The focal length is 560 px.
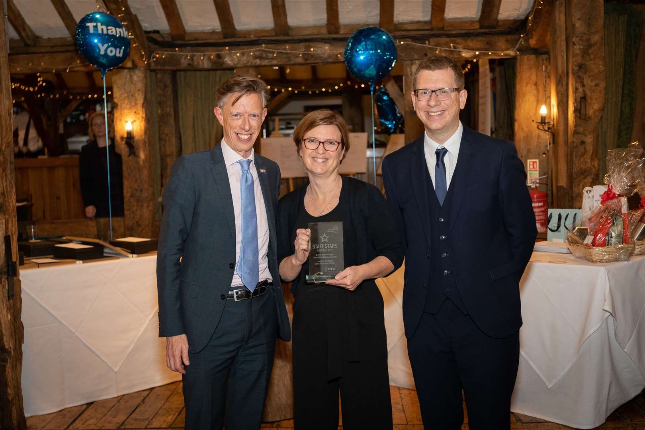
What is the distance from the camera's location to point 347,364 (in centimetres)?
213

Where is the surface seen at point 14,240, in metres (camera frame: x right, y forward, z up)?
(-1.74, 3.17, -0.14)

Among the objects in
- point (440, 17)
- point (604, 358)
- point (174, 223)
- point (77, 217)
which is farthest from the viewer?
point (77, 217)

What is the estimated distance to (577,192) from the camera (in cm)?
610

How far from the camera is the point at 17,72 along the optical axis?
778 cm

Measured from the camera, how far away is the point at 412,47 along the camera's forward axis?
755 centimetres

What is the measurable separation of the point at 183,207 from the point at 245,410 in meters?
0.83

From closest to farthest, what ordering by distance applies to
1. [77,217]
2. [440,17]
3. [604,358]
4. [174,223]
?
[174,223]
[604,358]
[440,17]
[77,217]

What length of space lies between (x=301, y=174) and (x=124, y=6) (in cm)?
332

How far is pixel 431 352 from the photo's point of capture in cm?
209

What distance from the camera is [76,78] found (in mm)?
10656

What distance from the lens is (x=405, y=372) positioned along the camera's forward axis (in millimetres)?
3699

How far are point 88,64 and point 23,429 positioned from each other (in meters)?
5.80

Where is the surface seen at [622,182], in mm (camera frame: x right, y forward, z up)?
(1650, 3078, 176)

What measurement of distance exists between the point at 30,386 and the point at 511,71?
7.37m

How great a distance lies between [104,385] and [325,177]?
2.35 m

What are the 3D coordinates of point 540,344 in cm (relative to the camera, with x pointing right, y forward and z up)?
(122, 312, -72)

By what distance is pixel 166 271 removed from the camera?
2008 mm

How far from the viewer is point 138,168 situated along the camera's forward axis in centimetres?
763

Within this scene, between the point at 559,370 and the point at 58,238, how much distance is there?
3.49 metres

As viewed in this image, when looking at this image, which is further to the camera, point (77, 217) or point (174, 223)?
point (77, 217)

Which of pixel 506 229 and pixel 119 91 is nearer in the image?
pixel 506 229
